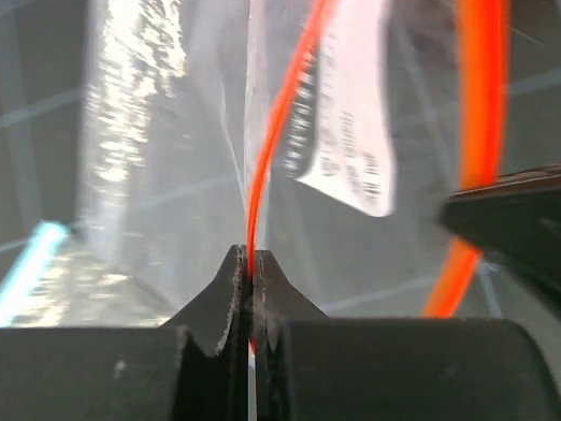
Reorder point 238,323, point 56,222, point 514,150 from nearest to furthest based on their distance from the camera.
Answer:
point 238,323 < point 514,150 < point 56,222

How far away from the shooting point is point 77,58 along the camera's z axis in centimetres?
34.6

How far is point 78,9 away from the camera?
0.352 m

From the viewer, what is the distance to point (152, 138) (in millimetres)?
326

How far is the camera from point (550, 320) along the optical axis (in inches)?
10.56

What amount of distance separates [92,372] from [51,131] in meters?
0.366

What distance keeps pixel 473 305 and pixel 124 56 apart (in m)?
0.321

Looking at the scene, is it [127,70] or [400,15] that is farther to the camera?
[127,70]

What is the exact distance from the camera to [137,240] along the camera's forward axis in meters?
0.318

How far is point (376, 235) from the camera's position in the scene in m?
0.291

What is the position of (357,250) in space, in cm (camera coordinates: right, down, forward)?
(5.2, 2.8, 29.2)

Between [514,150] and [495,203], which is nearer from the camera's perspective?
[495,203]

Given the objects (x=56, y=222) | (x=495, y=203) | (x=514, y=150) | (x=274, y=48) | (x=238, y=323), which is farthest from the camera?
(x=56, y=222)

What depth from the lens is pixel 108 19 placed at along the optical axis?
0.345 meters

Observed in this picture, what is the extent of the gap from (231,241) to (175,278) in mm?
51

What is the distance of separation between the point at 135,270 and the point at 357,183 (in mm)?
176

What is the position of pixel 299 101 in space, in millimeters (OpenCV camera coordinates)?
(13, -79, 306)

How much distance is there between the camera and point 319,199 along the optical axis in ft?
0.985

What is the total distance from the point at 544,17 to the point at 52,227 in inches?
15.44

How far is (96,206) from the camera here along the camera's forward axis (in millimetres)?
327

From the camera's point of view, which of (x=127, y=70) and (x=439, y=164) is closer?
(x=439, y=164)

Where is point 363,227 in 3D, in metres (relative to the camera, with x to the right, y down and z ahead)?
(0.057, 0.011, 0.293)

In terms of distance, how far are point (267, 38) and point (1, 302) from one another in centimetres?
29.6
